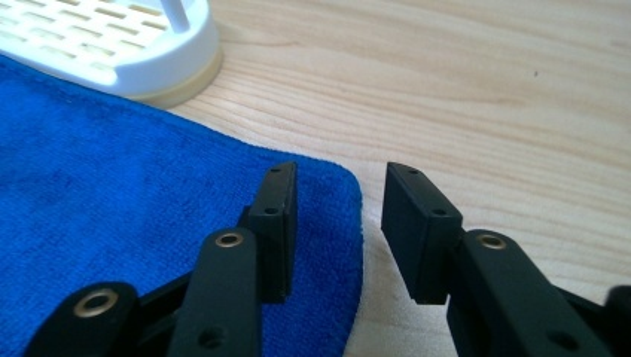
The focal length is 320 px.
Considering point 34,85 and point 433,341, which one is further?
point 34,85

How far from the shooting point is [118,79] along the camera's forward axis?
0.444 feet

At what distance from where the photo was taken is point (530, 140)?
0.138 metres

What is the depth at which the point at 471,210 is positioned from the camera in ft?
0.399

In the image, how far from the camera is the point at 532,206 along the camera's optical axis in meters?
0.122

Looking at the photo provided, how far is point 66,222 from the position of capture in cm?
11.9

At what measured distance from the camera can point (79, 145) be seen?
0.445 ft

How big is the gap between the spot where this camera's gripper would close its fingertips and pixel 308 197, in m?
0.013

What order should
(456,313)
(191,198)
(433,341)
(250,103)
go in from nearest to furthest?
(456,313) → (433,341) → (191,198) → (250,103)

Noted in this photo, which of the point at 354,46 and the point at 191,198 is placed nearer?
the point at 191,198

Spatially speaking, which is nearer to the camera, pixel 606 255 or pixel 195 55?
pixel 606 255

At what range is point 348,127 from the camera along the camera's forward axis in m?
0.143

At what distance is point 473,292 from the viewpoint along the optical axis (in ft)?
0.206

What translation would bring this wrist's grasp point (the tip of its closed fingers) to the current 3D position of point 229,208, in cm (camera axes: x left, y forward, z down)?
(4.0, 0.6, 0.3)

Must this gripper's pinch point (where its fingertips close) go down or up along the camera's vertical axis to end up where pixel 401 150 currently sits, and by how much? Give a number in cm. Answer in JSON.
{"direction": "up", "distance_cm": 2.0}

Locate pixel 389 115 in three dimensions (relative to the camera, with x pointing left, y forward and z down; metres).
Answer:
(-0.034, 0.146, -0.029)

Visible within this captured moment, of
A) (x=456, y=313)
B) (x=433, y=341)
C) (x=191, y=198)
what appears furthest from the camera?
(x=191, y=198)

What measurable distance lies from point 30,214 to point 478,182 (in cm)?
17.3

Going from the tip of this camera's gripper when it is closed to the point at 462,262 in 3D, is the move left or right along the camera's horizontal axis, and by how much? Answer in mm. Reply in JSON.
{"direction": "right", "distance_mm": 23}

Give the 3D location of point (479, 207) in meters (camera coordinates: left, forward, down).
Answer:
(-0.063, 0.122, 0.011)

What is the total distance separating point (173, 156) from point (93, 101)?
2.06 inches

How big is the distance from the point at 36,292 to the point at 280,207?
9.4 centimetres

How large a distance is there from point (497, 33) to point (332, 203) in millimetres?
142

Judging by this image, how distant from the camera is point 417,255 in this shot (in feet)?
0.253

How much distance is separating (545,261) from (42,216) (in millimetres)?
184

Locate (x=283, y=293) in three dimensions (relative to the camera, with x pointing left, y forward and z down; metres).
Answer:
(0.007, 0.078, 0.028)

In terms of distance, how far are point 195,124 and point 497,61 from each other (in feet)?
0.493
